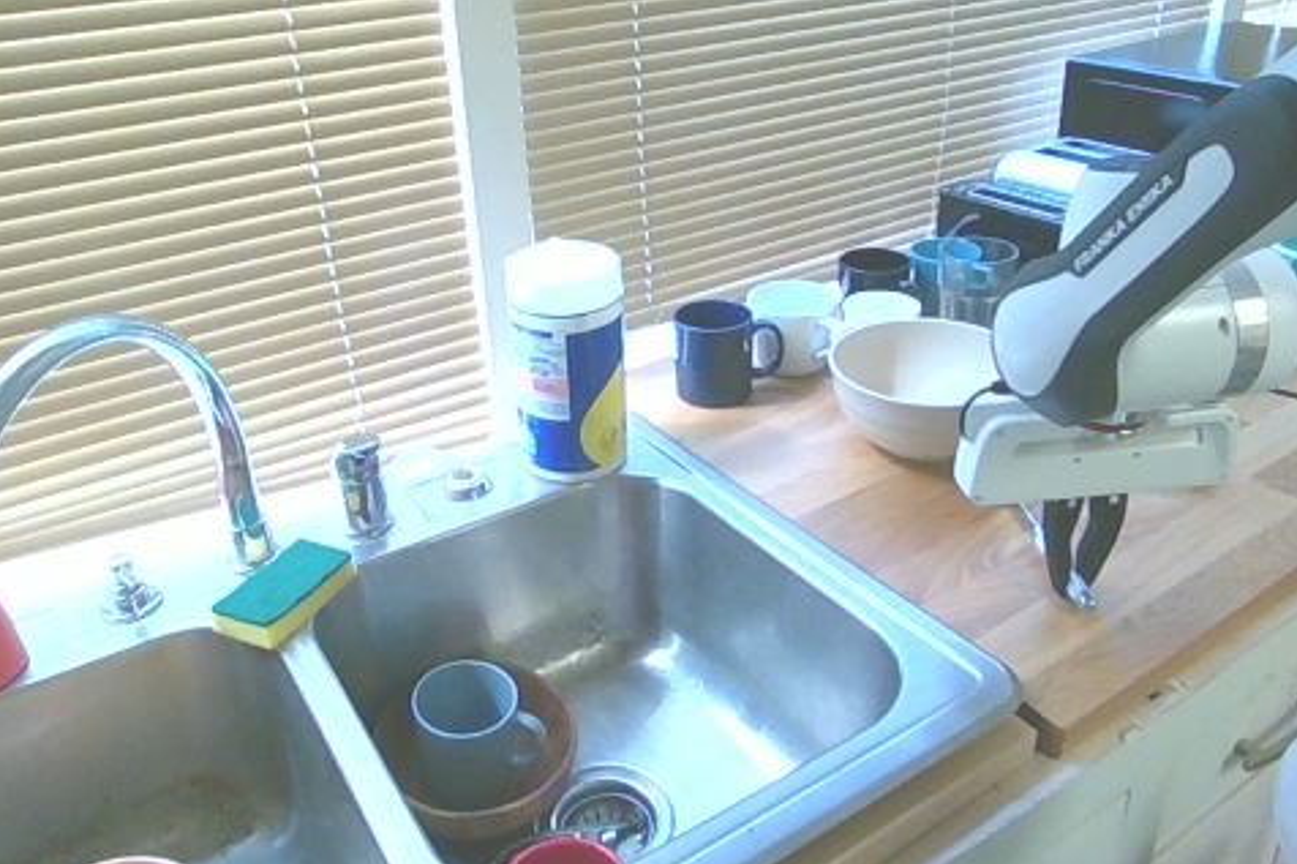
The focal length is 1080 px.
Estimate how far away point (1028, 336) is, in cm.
62.2
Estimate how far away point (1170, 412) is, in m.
0.746
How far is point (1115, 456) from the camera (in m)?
0.780
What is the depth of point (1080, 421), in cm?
62.1
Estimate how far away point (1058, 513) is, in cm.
80.7
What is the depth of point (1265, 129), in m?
0.476
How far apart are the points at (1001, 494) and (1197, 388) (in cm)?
19.6
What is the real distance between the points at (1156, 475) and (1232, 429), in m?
0.060
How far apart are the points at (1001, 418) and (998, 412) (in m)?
0.005
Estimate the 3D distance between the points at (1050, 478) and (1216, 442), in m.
0.120
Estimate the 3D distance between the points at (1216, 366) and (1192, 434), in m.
0.190
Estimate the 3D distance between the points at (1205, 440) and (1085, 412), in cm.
23.2
